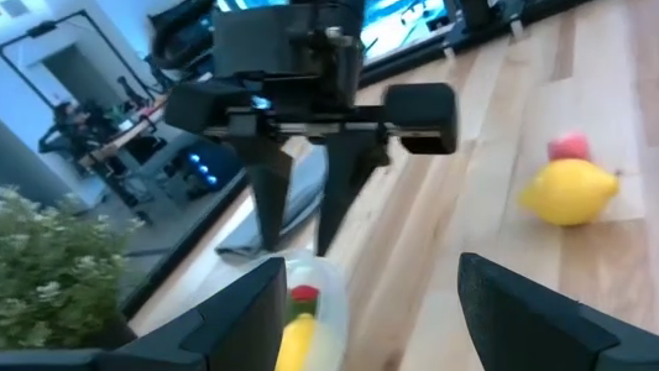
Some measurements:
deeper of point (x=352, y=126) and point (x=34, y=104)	point (x=34, y=104)
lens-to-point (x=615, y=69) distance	0.4 m
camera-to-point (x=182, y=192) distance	3.6 m
